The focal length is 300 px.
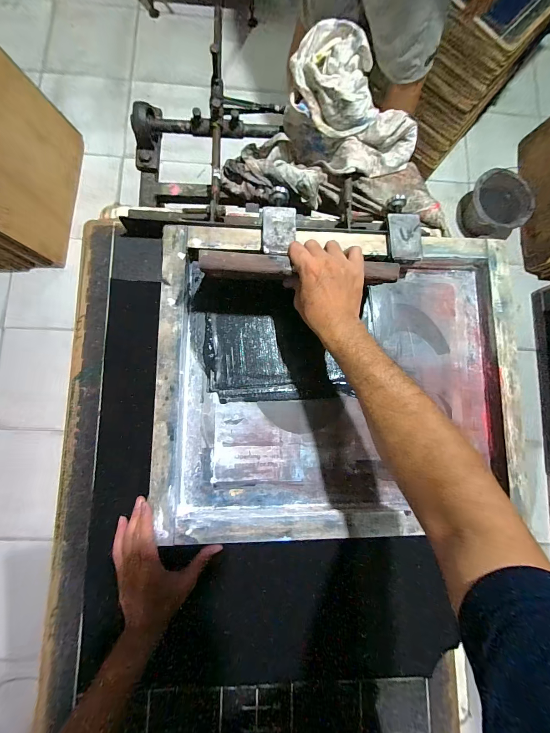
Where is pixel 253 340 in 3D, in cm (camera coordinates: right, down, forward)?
(-3.5, -4.2, 48.8)

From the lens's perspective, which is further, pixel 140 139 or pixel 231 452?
pixel 140 139

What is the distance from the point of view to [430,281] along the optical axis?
0.530m

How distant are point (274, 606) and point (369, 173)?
753 mm

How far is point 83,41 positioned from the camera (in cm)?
140.7

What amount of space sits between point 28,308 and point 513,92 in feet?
8.614

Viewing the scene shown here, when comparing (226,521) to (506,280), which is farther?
(506,280)

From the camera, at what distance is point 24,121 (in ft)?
3.486

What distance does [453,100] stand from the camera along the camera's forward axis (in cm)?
102.8

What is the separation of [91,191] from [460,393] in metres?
1.635

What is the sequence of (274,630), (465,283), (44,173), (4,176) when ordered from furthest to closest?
(44,173) > (4,176) > (465,283) > (274,630)

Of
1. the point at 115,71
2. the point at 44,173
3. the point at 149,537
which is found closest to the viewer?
the point at 149,537

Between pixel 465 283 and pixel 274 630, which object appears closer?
pixel 274 630

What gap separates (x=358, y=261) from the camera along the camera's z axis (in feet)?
1.255

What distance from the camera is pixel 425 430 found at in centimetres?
28.4

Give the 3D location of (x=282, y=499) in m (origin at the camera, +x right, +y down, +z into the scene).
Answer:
(0.011, 0.205, 0.458)

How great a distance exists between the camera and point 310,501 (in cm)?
46.3

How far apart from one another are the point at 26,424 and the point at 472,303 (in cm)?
161.5

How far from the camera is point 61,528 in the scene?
17.20 inches

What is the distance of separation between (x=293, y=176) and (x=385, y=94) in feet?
2.667

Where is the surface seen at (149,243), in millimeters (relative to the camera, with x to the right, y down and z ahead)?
(-213, -208, 504)

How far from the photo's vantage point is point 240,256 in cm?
38.9

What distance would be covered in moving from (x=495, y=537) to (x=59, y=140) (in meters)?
1.750
